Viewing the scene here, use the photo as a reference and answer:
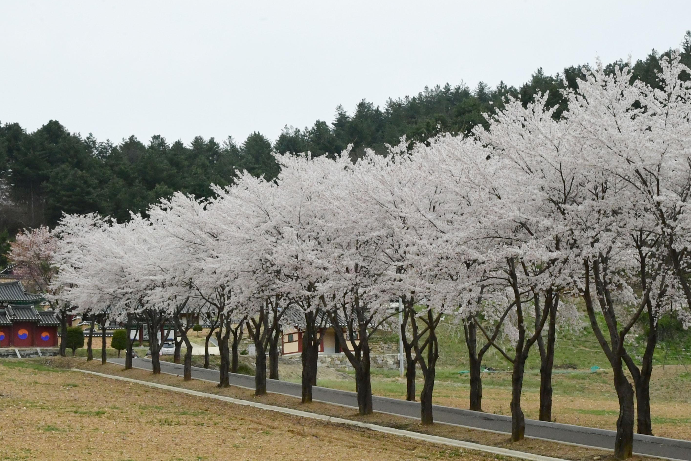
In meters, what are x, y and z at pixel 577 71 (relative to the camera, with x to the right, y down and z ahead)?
(18.50, -12.69, 61.24)

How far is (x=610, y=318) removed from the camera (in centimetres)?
1723

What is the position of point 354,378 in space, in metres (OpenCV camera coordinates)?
(0.54, 9.15, 48.12)

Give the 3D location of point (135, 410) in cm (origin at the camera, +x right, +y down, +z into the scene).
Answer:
(-655, 561, 2422)

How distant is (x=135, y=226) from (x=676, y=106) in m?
35.9

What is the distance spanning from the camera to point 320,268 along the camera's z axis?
939 inches

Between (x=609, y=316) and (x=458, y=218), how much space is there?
14.6ft

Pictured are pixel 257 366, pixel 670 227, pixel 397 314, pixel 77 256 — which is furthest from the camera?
pixel 77 256

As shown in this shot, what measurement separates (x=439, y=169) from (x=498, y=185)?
94.0 inches

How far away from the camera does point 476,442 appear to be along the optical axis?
19.9 m

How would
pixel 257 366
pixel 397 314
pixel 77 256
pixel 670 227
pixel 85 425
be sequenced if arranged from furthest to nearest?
pixel 77 256 > pixel 257 366 > pixel 397 314 > pixel 85 425 > pixel 670 227

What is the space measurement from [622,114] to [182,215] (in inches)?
964

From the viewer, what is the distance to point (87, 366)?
47662 millimetres

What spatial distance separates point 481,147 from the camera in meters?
22.4

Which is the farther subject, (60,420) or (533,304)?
(533,304)

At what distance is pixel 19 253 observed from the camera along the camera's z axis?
6934cm

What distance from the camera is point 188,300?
1572 inches

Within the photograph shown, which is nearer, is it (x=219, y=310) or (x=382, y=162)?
(x=382, y=162)

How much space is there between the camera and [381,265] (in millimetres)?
23572

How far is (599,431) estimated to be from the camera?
20.1 metres

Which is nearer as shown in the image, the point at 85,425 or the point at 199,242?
the point at 85,425

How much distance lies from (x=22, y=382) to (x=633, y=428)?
2451cm

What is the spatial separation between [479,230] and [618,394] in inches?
187
